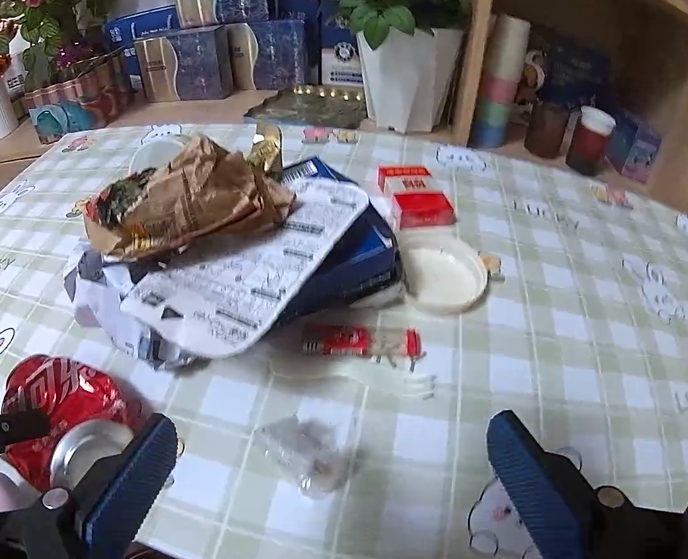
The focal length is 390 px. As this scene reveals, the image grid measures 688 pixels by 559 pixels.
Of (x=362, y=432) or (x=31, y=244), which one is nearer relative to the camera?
(x=362, y=432)

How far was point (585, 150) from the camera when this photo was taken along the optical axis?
0.55 metres

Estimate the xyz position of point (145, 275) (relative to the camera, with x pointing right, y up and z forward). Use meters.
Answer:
(-0.135, 0.005, 0.240)

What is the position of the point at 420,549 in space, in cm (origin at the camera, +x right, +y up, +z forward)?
(4.6, -15.5, 18.2)

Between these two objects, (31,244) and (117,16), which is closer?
(31,244)

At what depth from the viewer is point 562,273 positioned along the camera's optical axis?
353mm

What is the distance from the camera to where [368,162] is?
1.577ft

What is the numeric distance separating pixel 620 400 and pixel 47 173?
0.82 metres

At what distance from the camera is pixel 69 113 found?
62.6cm

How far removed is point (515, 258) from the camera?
0.36 m

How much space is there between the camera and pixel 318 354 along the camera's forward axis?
0.903ft

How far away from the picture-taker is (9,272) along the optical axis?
13.05 inches

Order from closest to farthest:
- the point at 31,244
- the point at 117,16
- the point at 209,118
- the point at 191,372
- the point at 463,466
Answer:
1. the point at 463,466
2. the point at 191,372
3. the point at 31,244
4. the point at 209,118
5. the point at 117,16

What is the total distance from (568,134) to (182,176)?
722 millimetres

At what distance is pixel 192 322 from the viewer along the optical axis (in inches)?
7.85

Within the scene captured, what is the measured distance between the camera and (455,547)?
7.16 inches

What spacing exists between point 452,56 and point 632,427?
0.55 meters

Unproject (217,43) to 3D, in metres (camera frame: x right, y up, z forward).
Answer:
(-0.255, 0.493, 0.665)

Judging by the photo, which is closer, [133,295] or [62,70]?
[133,295]

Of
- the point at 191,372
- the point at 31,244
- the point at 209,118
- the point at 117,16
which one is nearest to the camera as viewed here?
the point at 191,372

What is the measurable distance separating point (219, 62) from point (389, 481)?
31.80 inches

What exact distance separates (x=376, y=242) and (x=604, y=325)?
238 mm

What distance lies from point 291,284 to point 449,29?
0.50m
